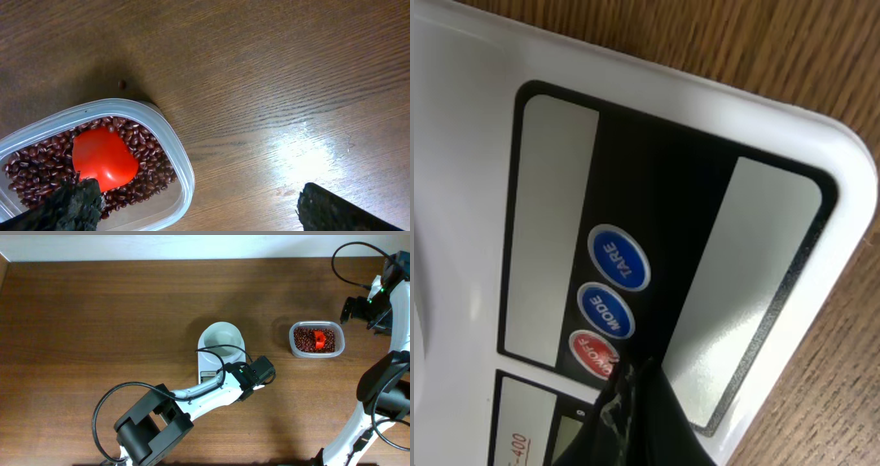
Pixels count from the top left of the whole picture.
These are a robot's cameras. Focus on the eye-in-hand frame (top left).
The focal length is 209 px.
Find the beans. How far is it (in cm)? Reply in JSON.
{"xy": [144, 163], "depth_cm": 19.0}
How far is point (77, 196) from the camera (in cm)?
7.7
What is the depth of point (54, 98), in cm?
21.0
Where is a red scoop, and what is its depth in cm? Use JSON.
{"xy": [102, 159], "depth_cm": 16.8}
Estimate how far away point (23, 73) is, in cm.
20.0
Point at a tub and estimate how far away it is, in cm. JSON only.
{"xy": [181, 159], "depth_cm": 15.6}
